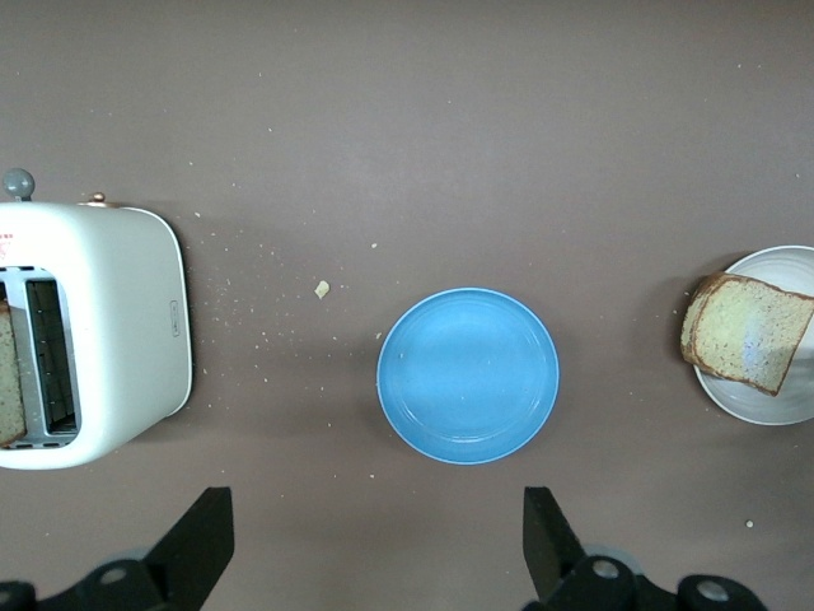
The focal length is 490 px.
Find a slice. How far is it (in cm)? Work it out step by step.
Pixel: (744, 327)
Opposite edges: (727, 378), (761, 281)
Span in the image = √((761 - 727)² + (378 - 281)²) = 103 px
Actual span ≈ 10.8 cm
Distance = focal length · actual span / span in the image = 490 · 10.8 / 103 = 51.4 cm
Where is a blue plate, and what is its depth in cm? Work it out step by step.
Pixel: (467, 374)
Opposite edges: (378, 376), (557, 376)
Span in the image = 557 - 378 = 179 px
Actual span ≈ 19.7 cm
Distance = focal length · actual span / span in the image = 490 · 19.7 / 179 = 53.9 cm
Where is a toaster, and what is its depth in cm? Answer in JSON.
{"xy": [92, 270], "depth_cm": 39.2}
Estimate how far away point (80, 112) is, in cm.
52.3
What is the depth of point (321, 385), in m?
0.564
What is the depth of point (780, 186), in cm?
52.9
